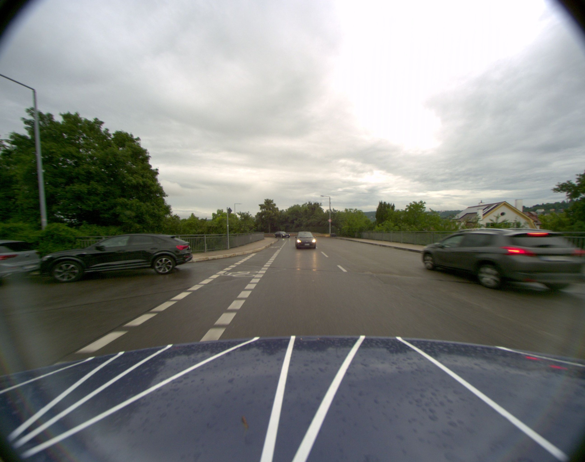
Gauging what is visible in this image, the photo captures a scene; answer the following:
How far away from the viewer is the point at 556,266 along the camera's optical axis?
3.90m

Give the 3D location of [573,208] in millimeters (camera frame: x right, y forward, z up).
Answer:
(27928, 20528, 2492)

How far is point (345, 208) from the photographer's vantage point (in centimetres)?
6085

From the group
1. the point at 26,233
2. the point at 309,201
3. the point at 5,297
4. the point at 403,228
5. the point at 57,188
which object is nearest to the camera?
the point at 5,297

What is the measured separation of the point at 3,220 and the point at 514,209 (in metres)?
54.9

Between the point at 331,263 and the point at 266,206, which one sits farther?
the point at 266,206

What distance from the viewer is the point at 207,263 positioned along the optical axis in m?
11.3

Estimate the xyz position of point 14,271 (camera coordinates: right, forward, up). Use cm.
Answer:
(-887, 652, -121)

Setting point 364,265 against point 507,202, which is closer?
point 364,265

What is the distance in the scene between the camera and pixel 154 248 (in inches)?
301

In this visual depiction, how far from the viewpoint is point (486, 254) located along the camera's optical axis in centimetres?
541

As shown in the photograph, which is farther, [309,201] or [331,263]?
[309,201]

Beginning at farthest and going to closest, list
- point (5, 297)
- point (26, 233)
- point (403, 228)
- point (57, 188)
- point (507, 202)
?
point (507, 202)
point (403, 228)
point (57, 188)
point (26, 233)
point (5, 297)

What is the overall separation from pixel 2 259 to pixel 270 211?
5096 centimetres

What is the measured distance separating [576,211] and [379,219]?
2127 cm

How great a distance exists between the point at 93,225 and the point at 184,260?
1006 cm

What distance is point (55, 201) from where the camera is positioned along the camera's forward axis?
10.8m

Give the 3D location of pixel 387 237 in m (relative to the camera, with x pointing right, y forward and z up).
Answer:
(10.96, 23.99, -0.53)

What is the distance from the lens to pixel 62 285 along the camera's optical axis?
21.8ft

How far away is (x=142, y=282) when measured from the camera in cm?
707

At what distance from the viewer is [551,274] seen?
12.8 feet

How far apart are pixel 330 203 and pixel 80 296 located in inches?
1560

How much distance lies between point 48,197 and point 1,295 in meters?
6.97
